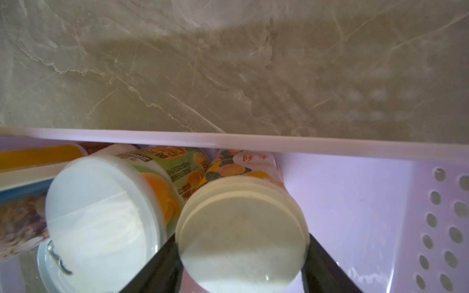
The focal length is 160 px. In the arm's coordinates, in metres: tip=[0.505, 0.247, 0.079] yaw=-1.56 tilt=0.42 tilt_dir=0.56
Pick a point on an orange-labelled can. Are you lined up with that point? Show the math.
Orange-labelled can: at (240, 223)
Going straight down, the gripper lands at: (239, 240)
Gap right in the image ≈ 0.005 m
Gap up in the image ≈ 0.023 m
Image right, in the arm's axes = (cos(yaw), sin(yaw)) = (cos(-1.56), sin(-1.56)) = (0.011, -1.000)
Image up, in the arm's axes = (-sin(yaw), cos(yaw)) = (1.000, 0.011)
Move = gap right × image right + gap up × image up = 0.005 × (0.011, -1.000) + 0.023 × (1.000, 0.011) = (0.023, -0.005) m
Goal = tip + move = (0.505, 0.247) + (0.023, -0.005) = (0.528, 0.242) m
Distance to move = √(0.023² + (-0.005)²) = 0.024 m
Lined up (within 0.02 m)? 0.024 ≥ 0.02, so no
